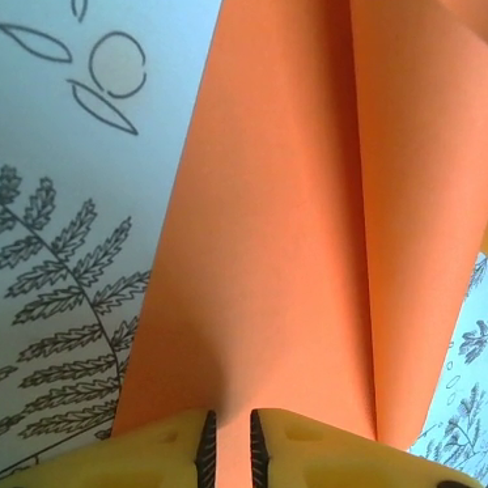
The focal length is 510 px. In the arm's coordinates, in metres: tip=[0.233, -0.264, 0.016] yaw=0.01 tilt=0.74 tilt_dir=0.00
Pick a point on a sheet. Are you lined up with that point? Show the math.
Sheet: at (297, 190)
Spot straight below the gripper: (218, 417)
Error right in the image ≈ 0.017 m
Error up in the image ≈ 0.042 m
Image right, in the arm's axes = (cos(yaw), sin(yaw)) = (cos(0.01), sin(0.01)) = (1.000, 0.010)
Image up, in the arm's axes = (-sin(yaw), cos(yaw)) = (-0.010, 1.000)
Move = error right · image right + error up · image up = 0.017 · (1.000, 0.010) + 0.042 · (-0.010, 1.000) = (0.017, 0.042) m
Target = tip + move = (0.233, -0.264) + (0.017, 0.042) = (0.250, -0.222) m
Length of the move = √(0.017² + 0.042²) = 0.045 m
Lined up (within 0.02 m)? 0.045 ≥ 0.02, so no
